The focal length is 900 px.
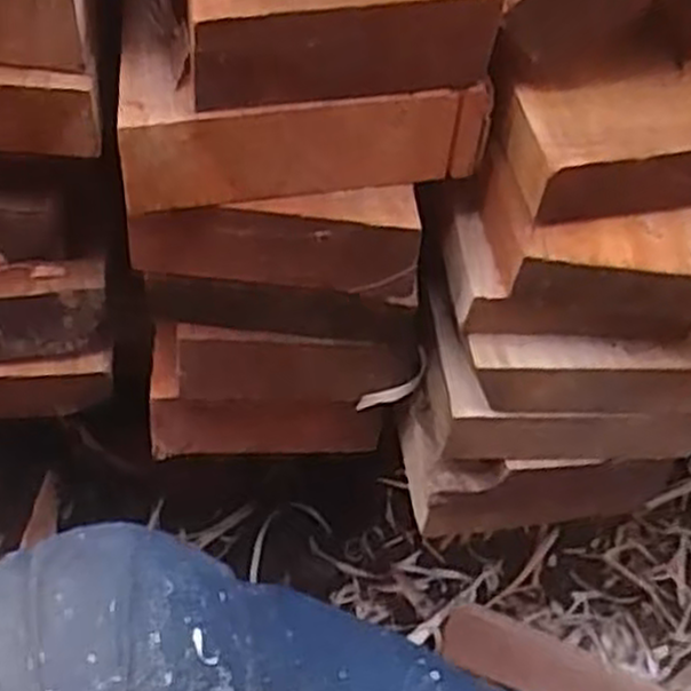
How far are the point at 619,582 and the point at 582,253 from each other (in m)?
0.428

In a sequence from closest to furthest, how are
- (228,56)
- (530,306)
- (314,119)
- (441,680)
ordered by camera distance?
(228,56)
(314,119)
(530,306)
(441,680)

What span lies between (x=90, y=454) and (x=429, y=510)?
12.72 inches

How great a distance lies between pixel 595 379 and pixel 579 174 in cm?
10.2

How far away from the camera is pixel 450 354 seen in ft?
1.458

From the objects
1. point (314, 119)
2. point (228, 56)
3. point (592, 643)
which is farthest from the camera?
point (592, 643)

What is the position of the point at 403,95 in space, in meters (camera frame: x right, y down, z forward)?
(0.023, -0.101, 0.357)

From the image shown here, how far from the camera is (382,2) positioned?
0.330 metres

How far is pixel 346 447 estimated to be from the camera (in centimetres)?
49.9

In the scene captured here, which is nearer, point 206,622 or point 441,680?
point 206,622

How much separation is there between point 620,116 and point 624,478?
7.34 inches

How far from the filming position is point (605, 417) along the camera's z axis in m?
0.430

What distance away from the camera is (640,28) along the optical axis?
1.186ft

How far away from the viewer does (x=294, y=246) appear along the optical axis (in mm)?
379

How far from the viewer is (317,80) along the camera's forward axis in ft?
1.115

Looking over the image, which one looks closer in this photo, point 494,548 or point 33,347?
point 33,347

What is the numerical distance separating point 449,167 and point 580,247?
0.211 ft

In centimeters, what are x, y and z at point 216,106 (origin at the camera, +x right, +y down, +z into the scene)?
(-4.9, -9.2, 33.6)

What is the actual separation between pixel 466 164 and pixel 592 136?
53 millimetres

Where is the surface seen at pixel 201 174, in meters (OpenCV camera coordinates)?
(-0.058, -0.069, 0.353)

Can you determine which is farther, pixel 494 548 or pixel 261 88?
pixel 494 548

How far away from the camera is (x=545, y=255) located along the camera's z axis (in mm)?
364

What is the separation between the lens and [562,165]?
1.137 ft
